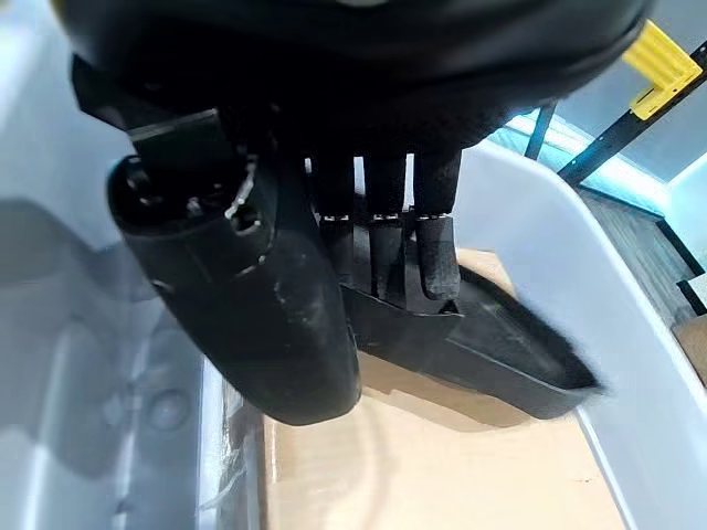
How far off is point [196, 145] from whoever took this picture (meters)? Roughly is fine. roughly 0.05 m
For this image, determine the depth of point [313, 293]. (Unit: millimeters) roughly 69 mm
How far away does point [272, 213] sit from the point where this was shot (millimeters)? roughly 60 mm
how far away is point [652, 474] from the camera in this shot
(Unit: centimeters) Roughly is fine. roughly 22 cm
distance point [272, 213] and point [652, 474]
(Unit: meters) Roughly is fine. roughly 0.31 m
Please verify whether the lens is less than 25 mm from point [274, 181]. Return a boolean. false
